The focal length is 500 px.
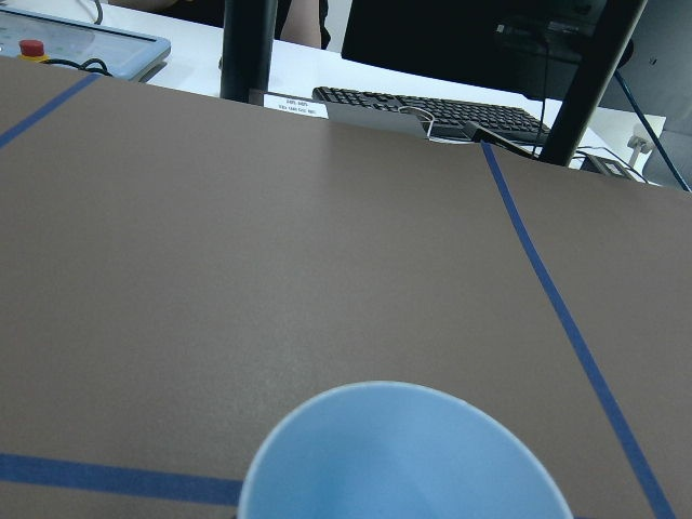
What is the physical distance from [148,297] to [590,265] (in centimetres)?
31.7

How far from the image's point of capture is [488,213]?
419mm

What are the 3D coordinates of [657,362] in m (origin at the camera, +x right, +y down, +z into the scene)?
(0.191, 0.064, 0.305)

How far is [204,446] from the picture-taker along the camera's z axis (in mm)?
204

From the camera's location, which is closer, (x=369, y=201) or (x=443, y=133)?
(x=369, y=201)

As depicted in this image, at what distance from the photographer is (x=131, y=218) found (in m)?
0.32

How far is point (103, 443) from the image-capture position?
196mm

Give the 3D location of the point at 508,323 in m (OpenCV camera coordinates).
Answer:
(0.100, 0.041, 0.307)

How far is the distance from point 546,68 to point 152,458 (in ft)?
2.00

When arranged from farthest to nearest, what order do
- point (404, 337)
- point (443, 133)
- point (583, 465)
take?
point (443, 133) > point (404, 337) > point (583, 465)

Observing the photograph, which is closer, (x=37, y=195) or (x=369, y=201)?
(x=37, y=195)

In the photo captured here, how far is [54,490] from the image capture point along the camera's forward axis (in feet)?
0.59

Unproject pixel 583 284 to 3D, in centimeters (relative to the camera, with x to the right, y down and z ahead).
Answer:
(17.1, 2.0, 36.1)

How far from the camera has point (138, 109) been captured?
447 mm

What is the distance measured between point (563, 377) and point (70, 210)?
1.019ft

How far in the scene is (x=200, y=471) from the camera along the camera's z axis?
7.67 inches

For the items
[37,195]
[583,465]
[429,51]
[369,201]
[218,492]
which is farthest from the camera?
[429,51]

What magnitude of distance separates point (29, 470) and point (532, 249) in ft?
1.12

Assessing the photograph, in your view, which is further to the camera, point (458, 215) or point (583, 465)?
point (458, 215)

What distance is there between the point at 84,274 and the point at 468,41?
50.4 centimetres

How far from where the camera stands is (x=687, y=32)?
61.9 centimetres

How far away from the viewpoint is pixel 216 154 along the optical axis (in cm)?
40.9

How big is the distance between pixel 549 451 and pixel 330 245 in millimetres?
177
